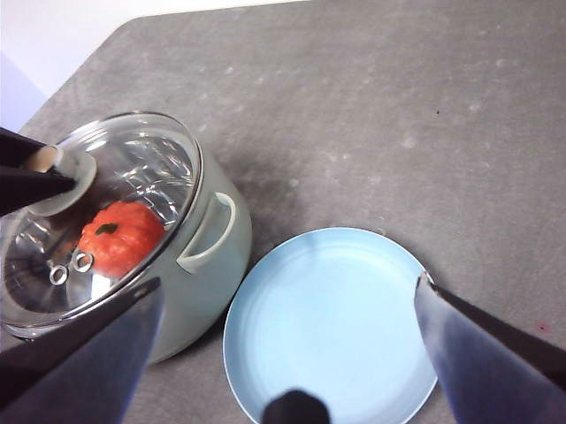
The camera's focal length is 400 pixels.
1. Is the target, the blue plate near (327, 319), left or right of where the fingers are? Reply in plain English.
Relative to the gripper, the blue plate near (327, 319) is on the right.
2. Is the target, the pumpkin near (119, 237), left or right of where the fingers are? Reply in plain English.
Relative to the gripper, the pumpkin near (119, 237) is on the left.
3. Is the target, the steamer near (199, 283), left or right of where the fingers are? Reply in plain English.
Relative to the gripper, the steamer near (199, 283) is on the left.
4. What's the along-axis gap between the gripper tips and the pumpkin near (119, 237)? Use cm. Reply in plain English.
Along the tool axis, the pumpkin near (119, 237) sits beyond the tool tip by 22.8 cm.
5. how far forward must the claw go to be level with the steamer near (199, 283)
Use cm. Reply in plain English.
Looking down the gripper's axis, the fingertips are behind the steamer near (199, 283) by 18.6 cm.
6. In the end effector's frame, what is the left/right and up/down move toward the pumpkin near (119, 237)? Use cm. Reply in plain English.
In gripper coordinates, pointing the fingers straight at the pumpkin near (119, 237) calls for a shift of 16.0 cm left and 8.7 cm down.
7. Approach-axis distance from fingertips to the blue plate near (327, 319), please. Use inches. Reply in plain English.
The remaining forward travel before the fingers are even with the blue plate near (327, 319) is 7.9 in.
